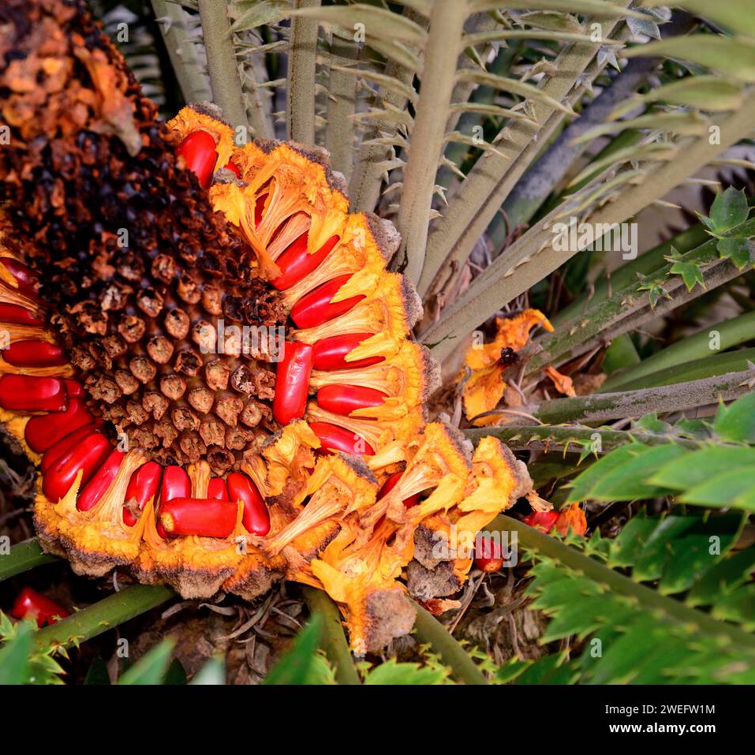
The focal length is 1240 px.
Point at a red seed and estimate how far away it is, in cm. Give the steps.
Position in the image: (293, 381)
Edges: (284, 424), (299, 341)
Apparent span = sqrt((299 - 284)^2 + (424 - 341)^2) = 84 px
Actual span: about 3.3 cm
Distance = focal length * actual span / apparent span = 1240 * 3.3 / 84 = 48.7 cm
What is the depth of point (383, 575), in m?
0.479
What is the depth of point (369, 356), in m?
0.502
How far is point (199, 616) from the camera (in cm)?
53.5
